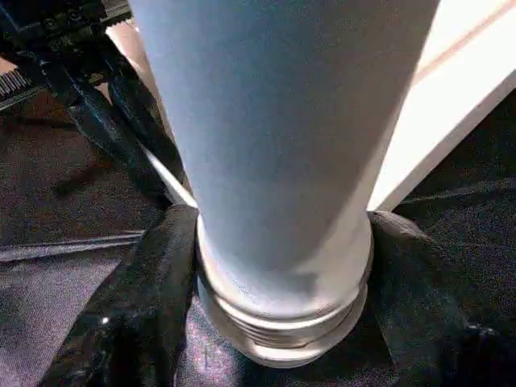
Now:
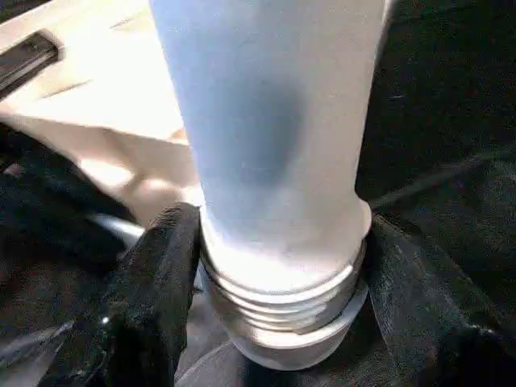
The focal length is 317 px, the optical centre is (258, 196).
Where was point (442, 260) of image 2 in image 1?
on the gripper
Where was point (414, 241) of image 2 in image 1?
on the gripper
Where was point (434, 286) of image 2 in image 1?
on the gripper
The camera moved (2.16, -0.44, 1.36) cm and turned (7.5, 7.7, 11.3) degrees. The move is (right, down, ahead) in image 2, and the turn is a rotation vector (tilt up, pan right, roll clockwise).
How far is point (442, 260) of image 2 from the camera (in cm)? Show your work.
Match in image 1: it moves with the camera, so can't triangulate
Estimated depth: about 6.4 cm
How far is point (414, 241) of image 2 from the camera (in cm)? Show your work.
Match in image 1: it moves with the camera, so can't triangulate
Estimated depth: about 6.9 cm
